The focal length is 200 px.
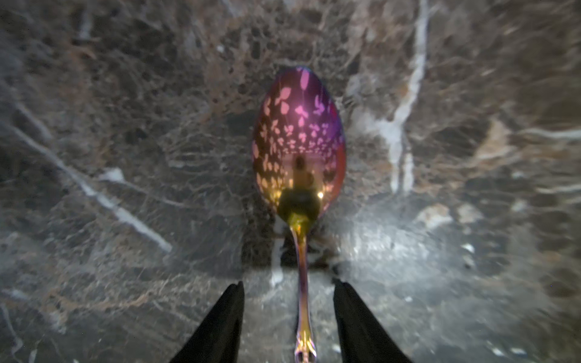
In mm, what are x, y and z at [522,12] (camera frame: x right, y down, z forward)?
(81, -52, 69)

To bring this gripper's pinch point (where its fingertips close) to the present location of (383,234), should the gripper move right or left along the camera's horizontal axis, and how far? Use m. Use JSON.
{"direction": "right", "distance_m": 0.045}

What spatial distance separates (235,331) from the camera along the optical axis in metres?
0.084

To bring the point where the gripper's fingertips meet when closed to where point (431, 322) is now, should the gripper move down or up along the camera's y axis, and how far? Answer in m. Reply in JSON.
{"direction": "down", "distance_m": 0.019}

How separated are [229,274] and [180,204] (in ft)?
0.134

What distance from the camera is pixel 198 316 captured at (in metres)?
0.112

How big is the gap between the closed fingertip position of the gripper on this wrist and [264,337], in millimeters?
40

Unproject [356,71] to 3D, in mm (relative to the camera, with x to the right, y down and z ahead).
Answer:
(27, -37, 77)

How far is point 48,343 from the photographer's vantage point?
0.124 meters

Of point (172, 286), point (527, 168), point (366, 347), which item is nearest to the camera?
point (366, 347)

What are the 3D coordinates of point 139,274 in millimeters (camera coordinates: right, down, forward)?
(-77, 49, 107)

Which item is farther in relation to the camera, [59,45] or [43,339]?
[43,339]

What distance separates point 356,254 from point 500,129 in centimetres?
7.4

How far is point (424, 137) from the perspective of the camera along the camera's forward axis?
82 millimetres

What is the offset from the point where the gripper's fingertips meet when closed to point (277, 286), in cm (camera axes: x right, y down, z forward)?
(-0.4, 0.2, 0.8)

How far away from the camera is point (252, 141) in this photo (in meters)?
0.082

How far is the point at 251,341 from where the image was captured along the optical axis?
0.114 metres

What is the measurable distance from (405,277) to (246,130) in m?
0.099

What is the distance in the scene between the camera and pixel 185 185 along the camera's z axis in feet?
0.304

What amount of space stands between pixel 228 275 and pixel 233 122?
7.2 cm

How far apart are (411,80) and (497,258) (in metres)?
0.087

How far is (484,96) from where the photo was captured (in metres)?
0.077

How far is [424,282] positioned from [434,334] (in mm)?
32

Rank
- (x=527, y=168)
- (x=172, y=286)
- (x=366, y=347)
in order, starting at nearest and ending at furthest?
(x=366, y=347)
(x=527, y=168)
(x=172, y=286)

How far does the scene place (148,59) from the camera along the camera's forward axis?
8.0cm

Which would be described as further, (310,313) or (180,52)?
(310,313)

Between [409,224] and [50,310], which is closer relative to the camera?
[409,224]
